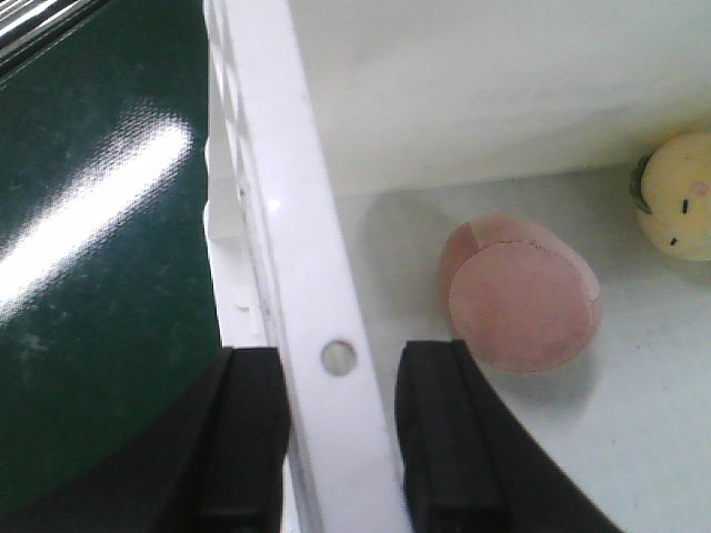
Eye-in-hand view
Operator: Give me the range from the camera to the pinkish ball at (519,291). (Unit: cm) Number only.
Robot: 29.7
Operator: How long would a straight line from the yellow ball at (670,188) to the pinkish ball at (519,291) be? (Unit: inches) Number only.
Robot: 5.2
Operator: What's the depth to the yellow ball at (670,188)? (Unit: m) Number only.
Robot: 0.344
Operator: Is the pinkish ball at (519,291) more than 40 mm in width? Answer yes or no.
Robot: yes
